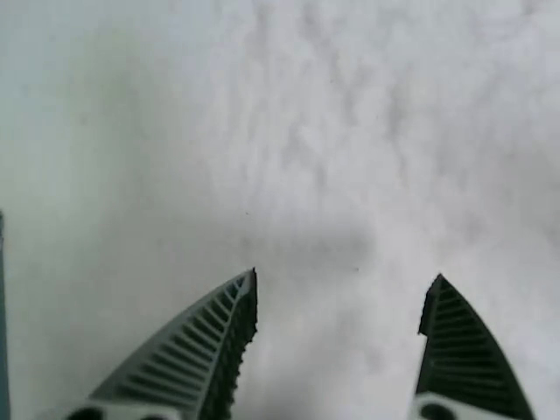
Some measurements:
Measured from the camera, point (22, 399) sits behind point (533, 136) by 0.03 metres.
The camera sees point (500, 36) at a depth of 0.14 metres.
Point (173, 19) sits 0.16 metres from the camera.
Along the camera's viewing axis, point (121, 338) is 0.15 metres out.
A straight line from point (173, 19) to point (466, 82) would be 0.11 metres long.
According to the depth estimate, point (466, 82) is 0.14 metres from the camera.
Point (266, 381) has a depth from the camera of 0.15 metres.
